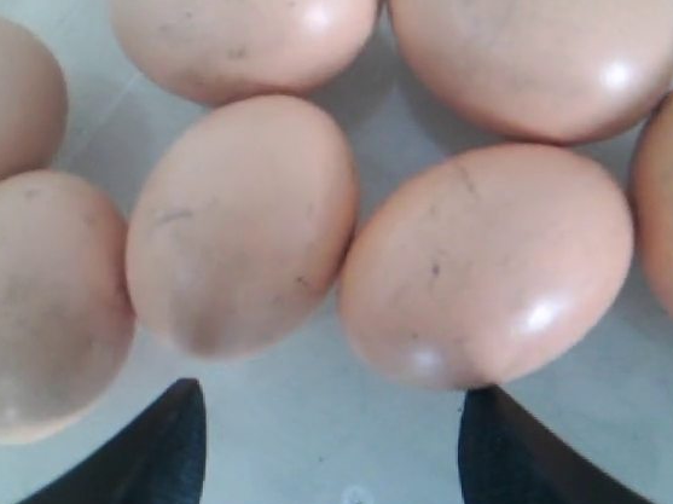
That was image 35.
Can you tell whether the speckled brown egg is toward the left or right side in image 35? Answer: Right.
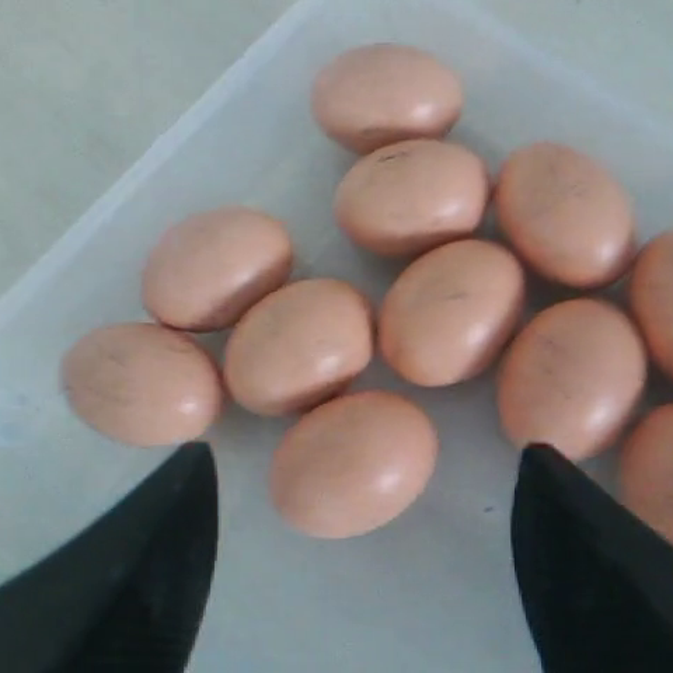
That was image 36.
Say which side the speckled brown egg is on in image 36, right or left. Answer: Left.
